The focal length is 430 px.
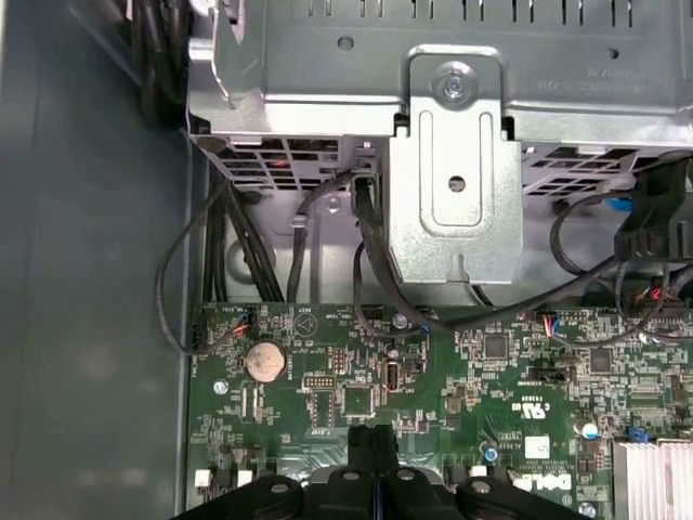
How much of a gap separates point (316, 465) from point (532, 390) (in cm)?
12.3

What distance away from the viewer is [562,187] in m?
0.227

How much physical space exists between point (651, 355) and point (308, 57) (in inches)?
9.28

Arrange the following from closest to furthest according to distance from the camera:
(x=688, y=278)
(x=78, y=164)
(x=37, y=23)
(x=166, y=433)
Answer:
(x=37, y=23) < (x=78, y=164) < (x=166, y=433) < (x=688, y=278)

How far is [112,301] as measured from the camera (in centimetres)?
15.3

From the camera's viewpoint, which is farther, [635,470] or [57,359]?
[635,470]

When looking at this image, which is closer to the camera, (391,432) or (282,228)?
(391,432)

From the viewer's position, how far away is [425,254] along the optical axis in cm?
15.3

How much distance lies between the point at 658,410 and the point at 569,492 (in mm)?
67

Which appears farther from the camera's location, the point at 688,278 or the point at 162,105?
the point at 688,278

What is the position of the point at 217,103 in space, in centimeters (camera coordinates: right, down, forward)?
(-4.7, -5.9, 15.6)

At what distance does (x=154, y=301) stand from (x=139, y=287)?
0.016 metres

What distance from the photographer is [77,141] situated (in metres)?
0.131

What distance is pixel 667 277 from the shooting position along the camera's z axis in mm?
225

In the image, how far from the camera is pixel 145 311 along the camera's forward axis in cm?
18.0

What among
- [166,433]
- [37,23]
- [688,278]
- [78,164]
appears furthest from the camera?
[688,278]

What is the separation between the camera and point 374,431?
140 millimetres

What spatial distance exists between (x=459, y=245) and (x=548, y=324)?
95 millimetres

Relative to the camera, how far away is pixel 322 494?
0.095 meters

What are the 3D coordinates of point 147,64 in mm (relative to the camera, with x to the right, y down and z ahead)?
(-69, -70, 148)

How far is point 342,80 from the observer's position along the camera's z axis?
0.513 feet

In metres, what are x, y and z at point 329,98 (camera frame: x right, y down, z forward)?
(-0.006, -0.061, 0.156)

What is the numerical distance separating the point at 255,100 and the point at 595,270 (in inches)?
7.23
